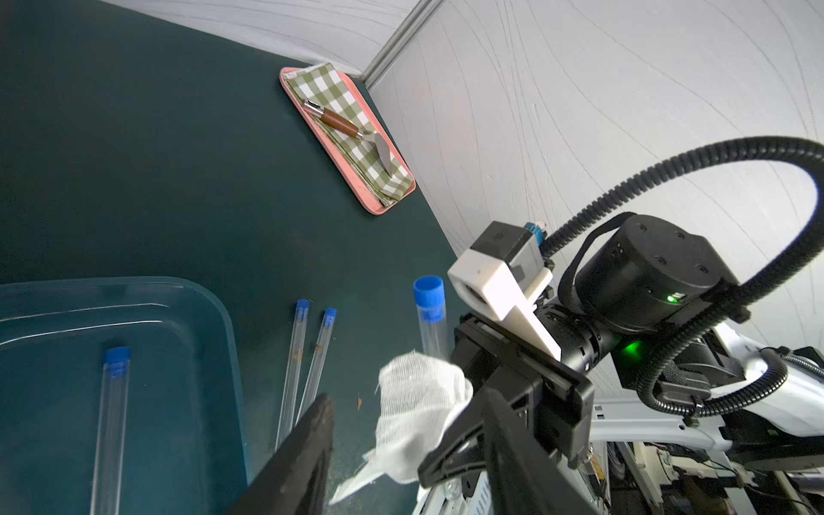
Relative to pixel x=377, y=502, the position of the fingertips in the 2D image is higher.
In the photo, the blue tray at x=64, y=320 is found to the left of the gripper.
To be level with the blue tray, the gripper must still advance 11.2 cm.
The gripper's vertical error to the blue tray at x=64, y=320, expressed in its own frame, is 5.9 cm down.
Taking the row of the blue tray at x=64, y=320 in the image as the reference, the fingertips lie below it.
